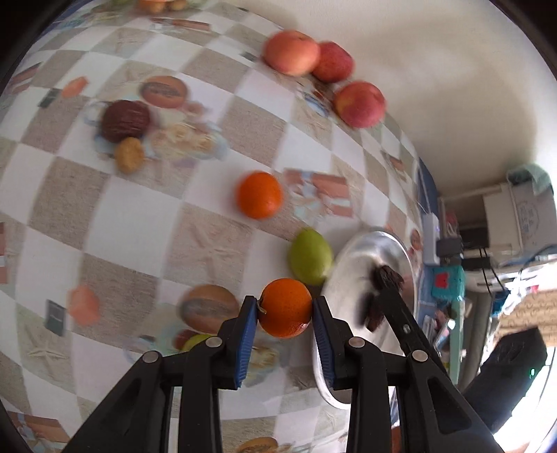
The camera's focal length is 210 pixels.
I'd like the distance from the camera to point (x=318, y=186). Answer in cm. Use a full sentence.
In camera coordinates, point (x=318, y=186) has a depth of 22.3 centimetres.

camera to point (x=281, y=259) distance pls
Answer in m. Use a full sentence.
The camera sees point (x=281, y=259) at a depth of 0.196 metres.

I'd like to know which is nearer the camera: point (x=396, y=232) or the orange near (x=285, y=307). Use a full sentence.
From the camera's viewpoint, the closer of point (x=396, y=232) and the orange near (x=285, y=307) is the orange near (x=285, y=307).

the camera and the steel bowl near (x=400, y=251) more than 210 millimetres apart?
yes

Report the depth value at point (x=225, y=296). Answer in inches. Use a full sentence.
The camera sees point (x=225, y=296) at a depth of 6.4 inches.

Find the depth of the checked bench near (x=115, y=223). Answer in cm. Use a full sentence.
The checked bench near (x=115, y=223) lies at roughly 12.0 centimetres from the camera.

